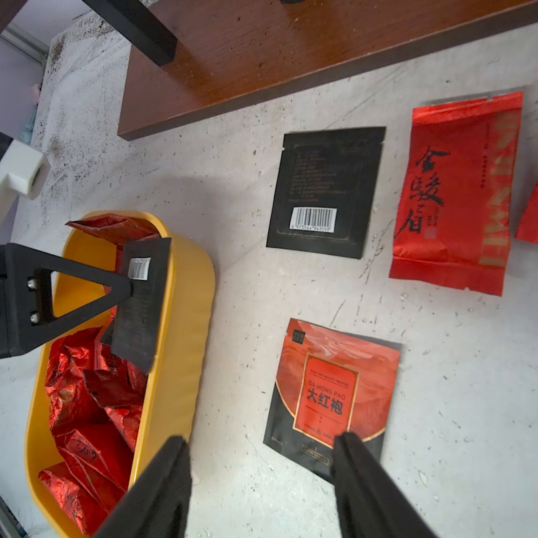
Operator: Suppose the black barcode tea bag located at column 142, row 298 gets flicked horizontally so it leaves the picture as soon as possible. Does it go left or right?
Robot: Left
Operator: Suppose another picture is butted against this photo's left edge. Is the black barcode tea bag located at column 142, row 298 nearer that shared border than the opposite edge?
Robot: Yes
